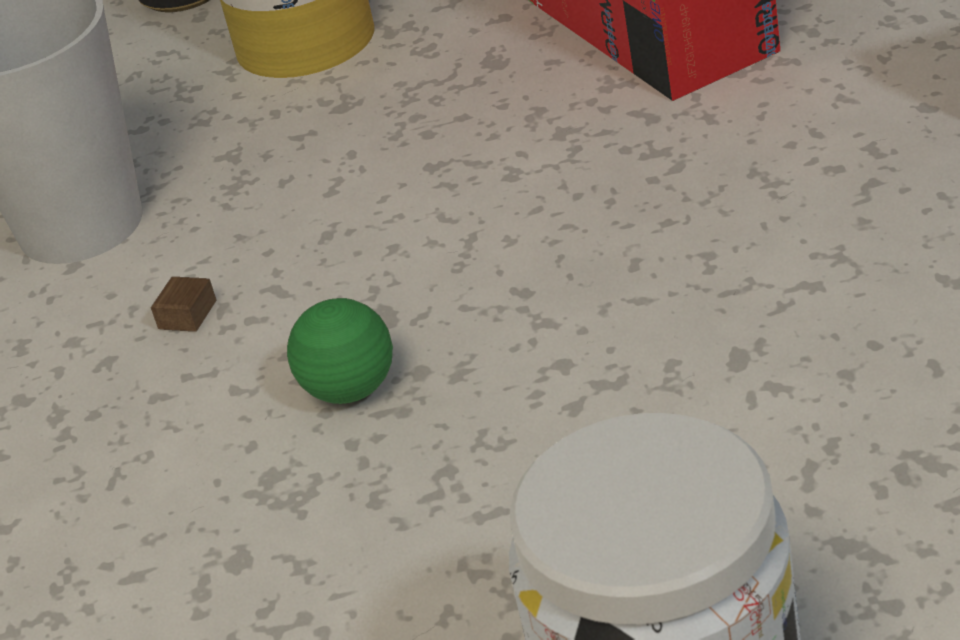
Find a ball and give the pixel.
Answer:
(339,350)

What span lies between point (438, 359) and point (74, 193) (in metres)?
0.20

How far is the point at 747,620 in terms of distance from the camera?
555 mm

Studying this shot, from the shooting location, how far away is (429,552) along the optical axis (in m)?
0.72

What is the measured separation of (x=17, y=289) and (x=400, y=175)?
186 millimetres

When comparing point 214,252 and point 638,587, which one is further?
point 214,252

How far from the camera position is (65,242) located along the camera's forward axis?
912 mm

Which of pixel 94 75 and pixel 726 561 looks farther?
pixel 94 75

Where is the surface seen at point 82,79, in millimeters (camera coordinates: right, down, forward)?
(-176, -106, 867)

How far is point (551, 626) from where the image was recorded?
561 millimetres

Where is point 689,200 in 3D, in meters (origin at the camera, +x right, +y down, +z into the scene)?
(0.093, -0.053, 0.873)

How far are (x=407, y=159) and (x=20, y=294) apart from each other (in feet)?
0.63

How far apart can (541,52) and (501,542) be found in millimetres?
353

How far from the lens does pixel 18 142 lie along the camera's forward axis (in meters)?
0.87

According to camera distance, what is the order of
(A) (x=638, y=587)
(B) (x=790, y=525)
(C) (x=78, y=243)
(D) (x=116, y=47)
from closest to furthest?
(A) (x=638, y=587)
(B) (x=790, y=525)
(C) (x=78, y=243)
(D) (x=116, y=47)

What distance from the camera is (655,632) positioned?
54.9 cm

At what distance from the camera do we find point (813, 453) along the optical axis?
2.398ft

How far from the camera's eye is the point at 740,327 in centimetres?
79.7
